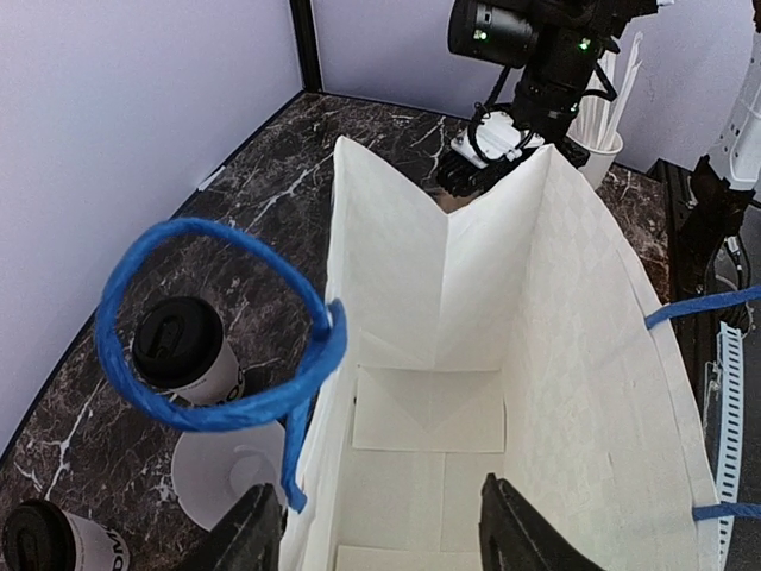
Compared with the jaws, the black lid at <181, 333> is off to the left.
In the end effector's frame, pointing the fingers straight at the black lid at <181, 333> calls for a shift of 6.4 in left and 3.0 in down.
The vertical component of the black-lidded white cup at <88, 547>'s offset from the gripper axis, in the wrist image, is 8.6 in down.
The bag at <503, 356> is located 12.2 in from the end effector's fingertips.
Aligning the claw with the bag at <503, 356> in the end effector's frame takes 4.9 in right and 5.0 in down.
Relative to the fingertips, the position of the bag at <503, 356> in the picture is higher.
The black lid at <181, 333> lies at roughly 12.4 in from the camera.
